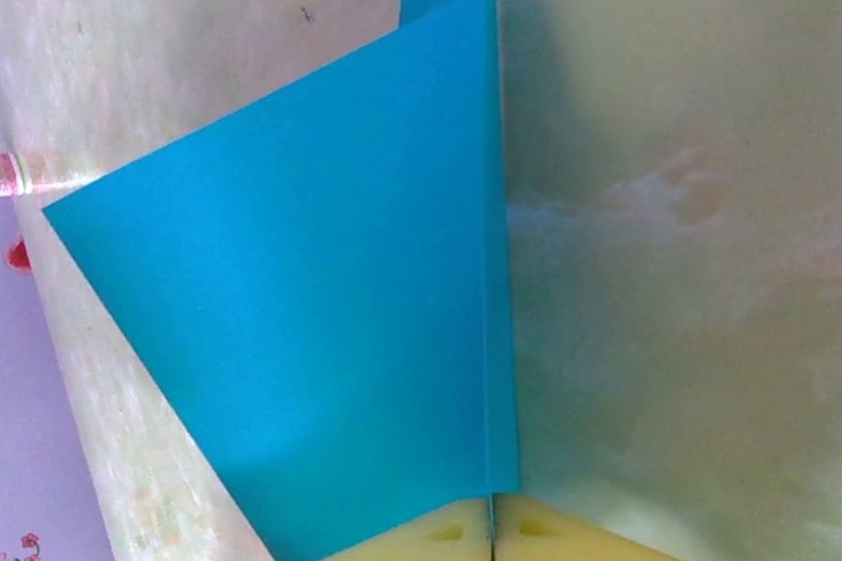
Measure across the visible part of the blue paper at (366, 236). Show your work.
True span ≈ 7.7 cm
Edge pixels: (272, 94), (518, 466)
Span in pixels = √((518 - 272)² + (466 - 94)²) = 446 px
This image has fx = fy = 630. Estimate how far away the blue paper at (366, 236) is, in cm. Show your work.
Depth = focal length · true span / span in pixels = 630 · 7.7 / 446 = 10.9 cm
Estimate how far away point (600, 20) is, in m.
0.086
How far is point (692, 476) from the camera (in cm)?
9.1
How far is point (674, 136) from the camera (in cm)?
8.2
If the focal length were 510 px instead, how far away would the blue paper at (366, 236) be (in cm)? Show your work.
Depth = focal length · true span / span in pixels = 510 · 7.7 / 446 = 8.8 cm
